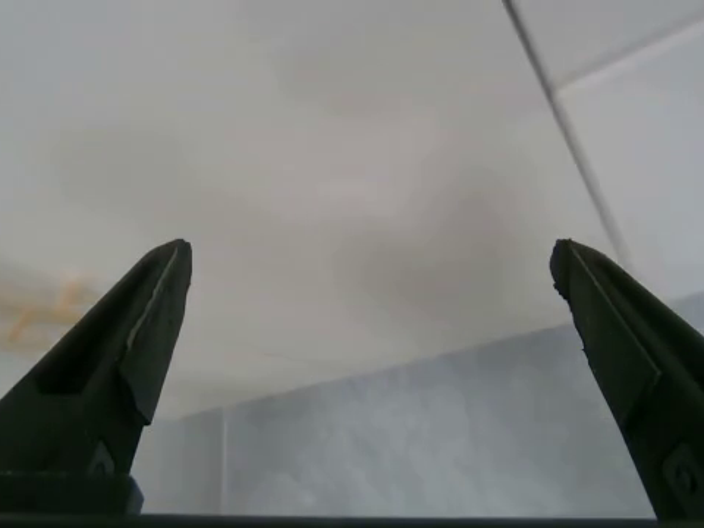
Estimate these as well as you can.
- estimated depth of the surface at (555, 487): 0.64 meters
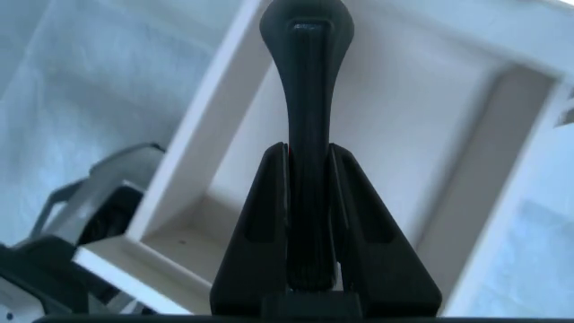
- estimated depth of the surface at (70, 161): 0.89 meters
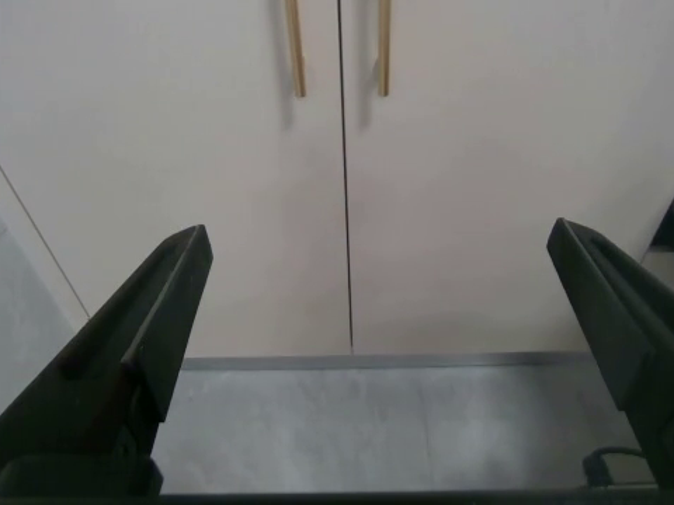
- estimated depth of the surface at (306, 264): 0.55 meters
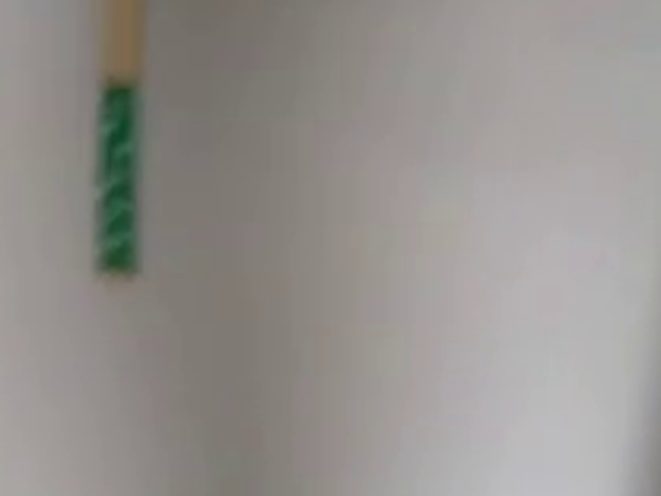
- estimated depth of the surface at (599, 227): 0.36 meters
